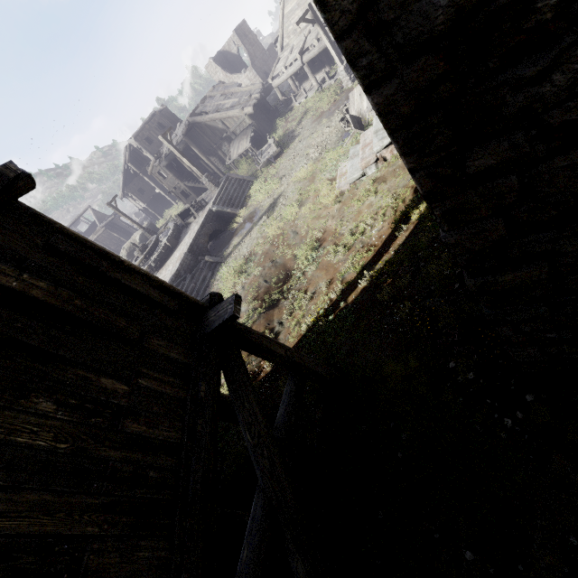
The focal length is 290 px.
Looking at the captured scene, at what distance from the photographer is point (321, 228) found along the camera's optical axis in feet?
40.8

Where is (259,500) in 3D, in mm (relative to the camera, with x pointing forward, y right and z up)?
(3416, -347, -2503)

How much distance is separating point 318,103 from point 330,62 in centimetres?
453

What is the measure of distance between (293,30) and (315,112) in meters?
8.52

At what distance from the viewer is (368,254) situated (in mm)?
9125

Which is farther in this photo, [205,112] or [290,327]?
[205,112]

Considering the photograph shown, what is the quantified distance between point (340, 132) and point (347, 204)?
21.4 feet

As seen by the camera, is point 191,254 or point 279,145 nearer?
point 191,254

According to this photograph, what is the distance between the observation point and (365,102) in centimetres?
1432

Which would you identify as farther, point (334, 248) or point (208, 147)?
point (208, 147)

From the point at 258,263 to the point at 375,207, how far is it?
19.4 feet

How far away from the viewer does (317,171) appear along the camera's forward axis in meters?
14.9

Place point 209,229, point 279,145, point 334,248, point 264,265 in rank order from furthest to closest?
point 279,145, point 209,229, point 264,265, point 334,248

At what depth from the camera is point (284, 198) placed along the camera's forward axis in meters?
15.7

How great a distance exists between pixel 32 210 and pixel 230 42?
52898mm

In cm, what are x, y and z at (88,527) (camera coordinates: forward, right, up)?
(199, -138, -165)

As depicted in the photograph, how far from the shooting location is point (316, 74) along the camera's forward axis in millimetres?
24797

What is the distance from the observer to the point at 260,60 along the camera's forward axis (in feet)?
134

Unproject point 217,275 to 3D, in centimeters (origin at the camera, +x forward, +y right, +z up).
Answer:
(1606, -399, 73)

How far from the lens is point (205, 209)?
20344 mm

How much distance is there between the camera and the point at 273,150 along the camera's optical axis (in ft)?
67.8

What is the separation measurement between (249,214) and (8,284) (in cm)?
1632

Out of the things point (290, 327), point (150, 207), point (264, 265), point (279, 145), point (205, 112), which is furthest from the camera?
point (150, 207)
